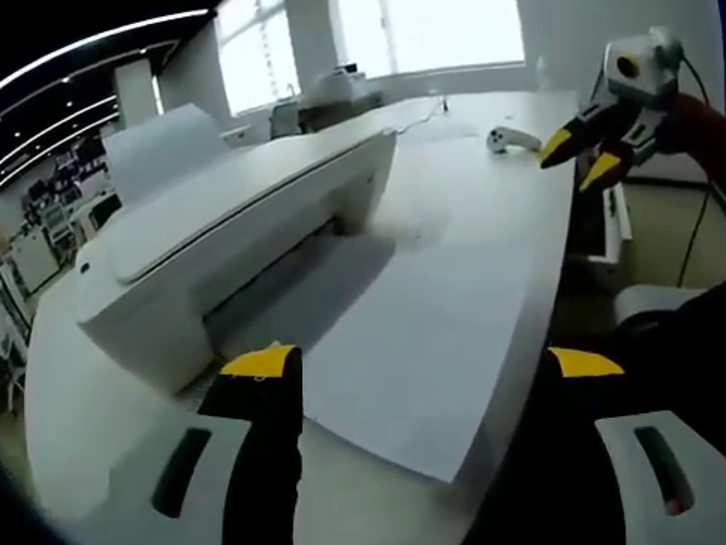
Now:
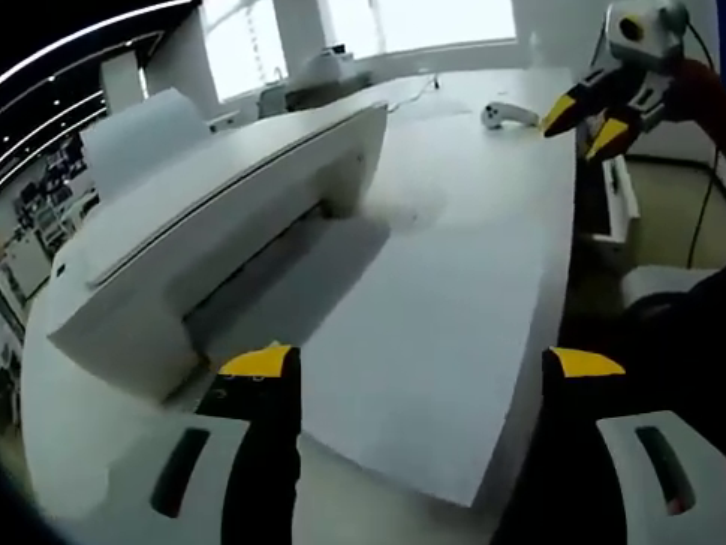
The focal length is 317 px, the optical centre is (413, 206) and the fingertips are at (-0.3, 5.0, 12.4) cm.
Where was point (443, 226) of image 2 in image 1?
[449, 245]
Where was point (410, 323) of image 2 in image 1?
[412, 329]
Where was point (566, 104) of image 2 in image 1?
[563, 137]
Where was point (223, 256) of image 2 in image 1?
[241, 266]
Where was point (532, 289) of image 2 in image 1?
[515, 313]
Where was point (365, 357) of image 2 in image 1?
[370, 358]
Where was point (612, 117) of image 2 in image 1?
[606, 151]
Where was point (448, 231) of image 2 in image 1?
[453, 249]
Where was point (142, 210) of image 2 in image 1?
[168, 218]
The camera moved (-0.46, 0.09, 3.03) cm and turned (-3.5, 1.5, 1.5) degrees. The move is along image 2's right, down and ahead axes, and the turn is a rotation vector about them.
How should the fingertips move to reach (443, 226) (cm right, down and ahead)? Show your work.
In image 1: (449, 245)
Lens distortion: small
Corrected for the turn = (449, 245) rotated by (3.5, -1.5, -1.5) degrees = (441, 225)
Disparity in x = 441 − 443 = -2 px, too small to triangulate
Depth ≈ 37.3 cm
Right of the camera = (x − centre x) × depth / focal length = (443 − 413) × 37.3 / 317 = 3.5 cm
Down from the camera = (y − centre y) × depth / focal length = (226 − 206) × 37.3 / 317 = 2.4 cm
From the fingertips = (right, down, depth) − fingertips = (3.5, 2.4, 37.3) − (-0.3, 5.0, 12.4) = (3.8, -2.6, 24.9) cm
Between the fingers? no
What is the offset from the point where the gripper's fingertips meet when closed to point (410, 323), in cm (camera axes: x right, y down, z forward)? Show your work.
In image 1: (412, 329)
Lens distortion: too large to triangulate
Depth ≈ 20.4 cm
Right of the camera ≈ -0.2 cm
Down from the camera ≈ 7.9 cm
From the fingertips = (right, down, depth) − fingertips = (-0.2, 7.9, 20.4) − (-0.3, 5.0, 12.4) = (0.1, 2.9, 8.0) cm
Between the fingers? no
